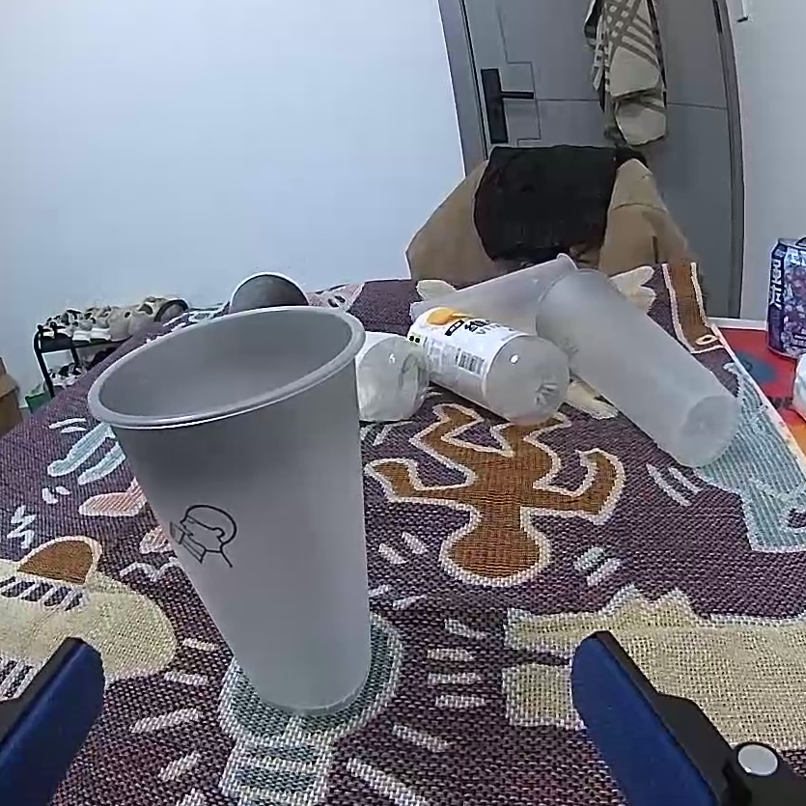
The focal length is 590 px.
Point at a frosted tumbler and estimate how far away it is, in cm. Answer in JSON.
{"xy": [645, 367], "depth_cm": 35.0}
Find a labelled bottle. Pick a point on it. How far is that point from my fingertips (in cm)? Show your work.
Where the fingertips would meet: at (340, 630), depth ≈ 12.9 cm
Labelled bottle: at (490, 367), depth ≈ 38.9 cm
Forward = object depth - fingertip depth = 38.9 - 12.9 = 26.0 cm
Right of the fingertips ≈ 10.4 cm
Down from the fingertips ≈ -10.4 cm
Straight-line distance = sqrt(forward^2 + right^2 + down^2) = sqrt(26.0^2 + 10.4^2 + (-10.4)^2) = 29.9 cm
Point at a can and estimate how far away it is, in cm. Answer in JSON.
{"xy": [799, 294], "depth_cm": 40.6}
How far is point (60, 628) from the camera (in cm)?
29.8
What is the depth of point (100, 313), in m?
1.980
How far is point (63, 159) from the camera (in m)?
1.862
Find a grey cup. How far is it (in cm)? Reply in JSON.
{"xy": [264, 502], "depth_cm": 16.4}
